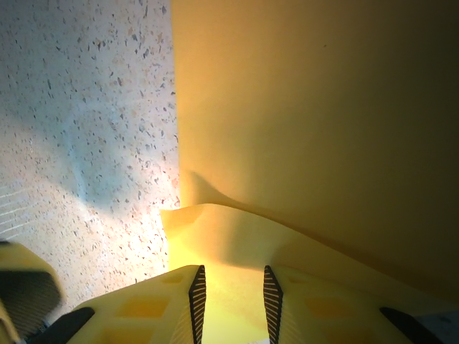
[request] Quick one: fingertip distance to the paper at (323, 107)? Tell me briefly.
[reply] 6.0 centimetres.
